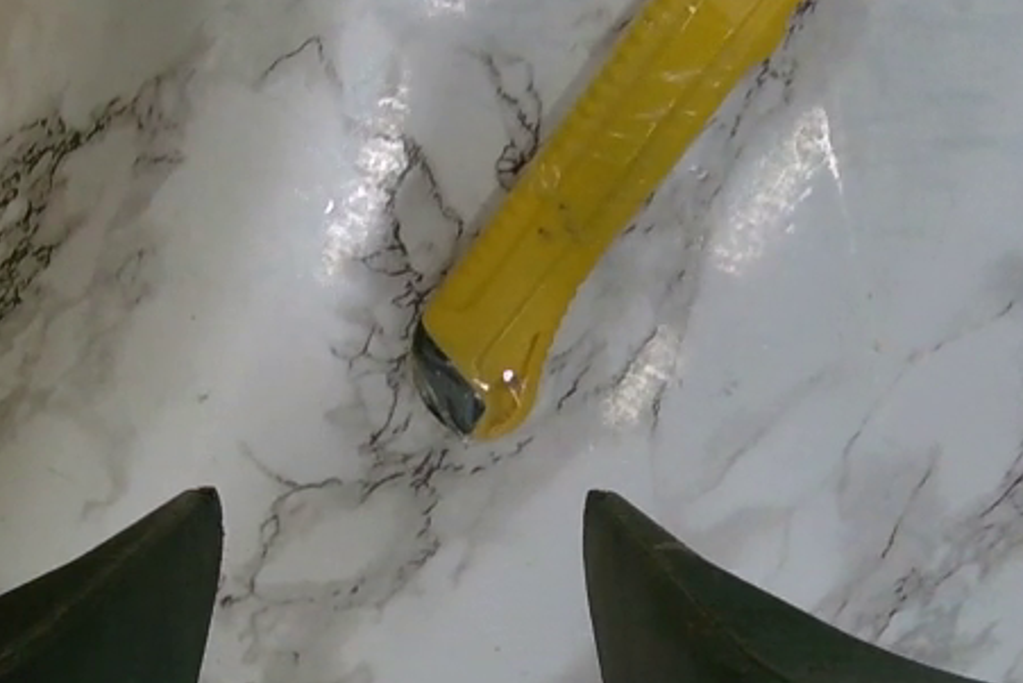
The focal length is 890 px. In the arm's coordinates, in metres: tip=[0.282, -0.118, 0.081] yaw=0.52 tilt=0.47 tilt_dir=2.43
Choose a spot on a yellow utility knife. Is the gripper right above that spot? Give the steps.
Yellow utility knife: pixel (720, 12)
Going straight down, the gripper lands at: (449, 381)
Error right in the image ≈ 0.049 m
Error up in the image ≈ 0.076 m
Image right, in the arm's axes = (cos(yaw), sin(yaw)) = (cos(0.52), sin(0.52)) = (0.868, 0.497)
Image up, in the arm's axes = (-sin(yaw), cos(yaw)) = (-0.497, 0.868)
Move = error right * image right + error up * image up = 0.049 * (0.868, 0.497) + 0.076 * (-0.497, 0.868) = (0.005, 0.090) m
Goal = tip + move = (0.282, -0.118) + (0.005, 0.090) = (0.287, -0.028) m
Length of the move = sqrt(0.005^2 + 0.090^2) = 0.090 m
Lined up (within 0.02 m)? 0.090 >= 0.02, so no
